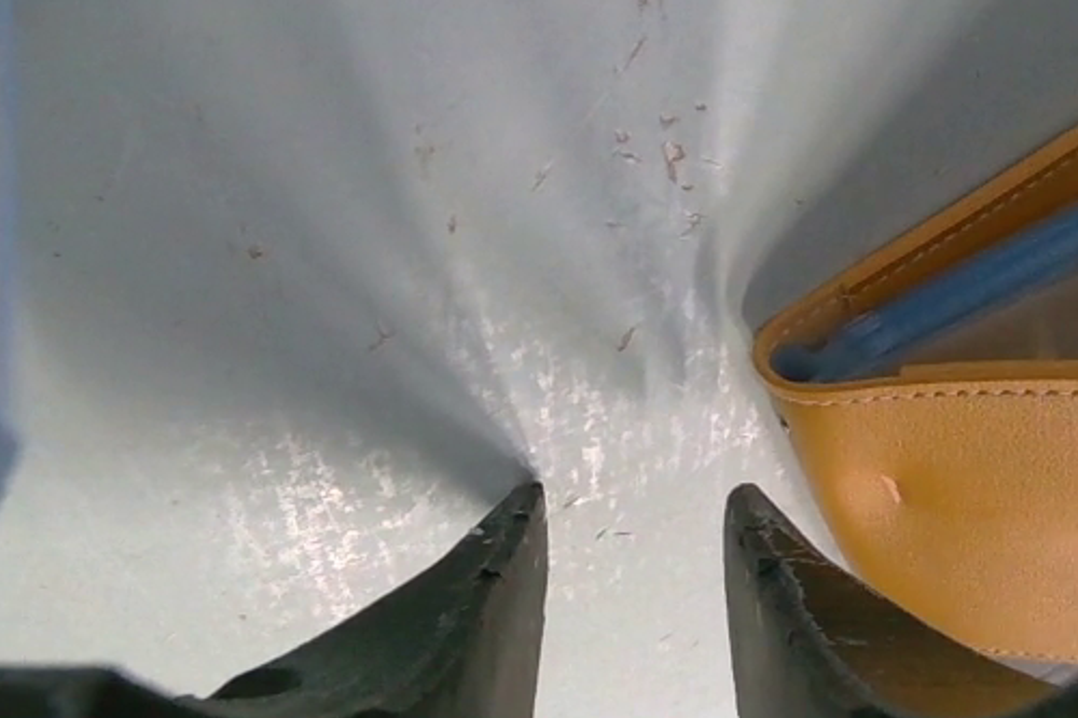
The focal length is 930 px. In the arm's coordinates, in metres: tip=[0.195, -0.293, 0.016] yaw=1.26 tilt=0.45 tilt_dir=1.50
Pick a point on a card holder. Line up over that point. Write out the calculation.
Card holder: at (1074, 501)
Spot straight below the gripper: (609, 472)
Offset right in the picture ~ 0.055 m
Offset up in the picture ~ 0.011 m (measured parallel to the ground, though from here the point appears below the landing spot)
Picture right, in the arm's axes = (cos(yaw), sin(yaw)) = (cos(1.26), sin(1.26)) = (0.306, 0.952)
Picture up, in the arm's axes = (-sin(yaw), cos(yaw)) = (-0.952, 0.306)
Move = offset right * picture right + offset up * picture up = 0.055 * (0.306, 0.952) + 0.011 * (-0.952, 0.306) = (0.006, 0.056) m
Target = tip + move = (0.195, -0.293) + (0.006, 0.056) = (0.201, -0.237) m
Length of the move = sqrt(0.006**2 + 0.056**2) = 0.056 m
Lined up before moving (within 0.02 m)? 0.056 >= 0.02, so no
